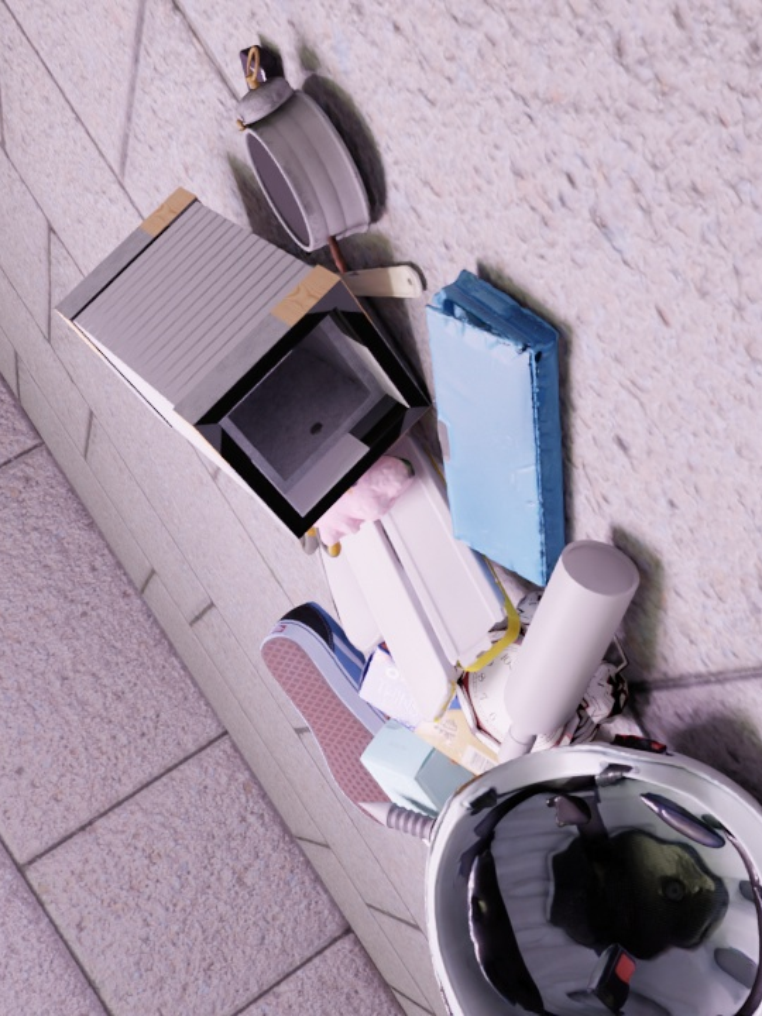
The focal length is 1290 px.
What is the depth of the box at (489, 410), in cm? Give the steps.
Opposite edges: (491, 283), (503, 566)
True size ≈ 18.6 cm
Size in pixels = sqrt((503 - 491)^2 + (566 - 283)^2) = 283 px
Depth = focal length * true size / size in pixels = 1290 * 18.6 / 283 = 84.8 cm
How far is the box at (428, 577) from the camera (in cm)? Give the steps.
Opposite edges: (410, 436), (430, 721)
True size ≈ 22.1 cm
Size in pixels = sqrt((430 - 410)^2 + (721 - 436)^2) = 286 px
Depth = focal length * true size / size in pixels = 1290 * 22.1 / 286 = 99.7 cm
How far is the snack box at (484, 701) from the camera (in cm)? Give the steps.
Opposite edges: (361, 696), (610, 682)
True size ≈ 20.4 cm
Size in pixels = sqrt((610 - 361)^2 + (696 - 682)^2) = 249 px
Depth = focal length * true size / size in pixels = 1290 * 20.4 / 249 = 105.7 cm
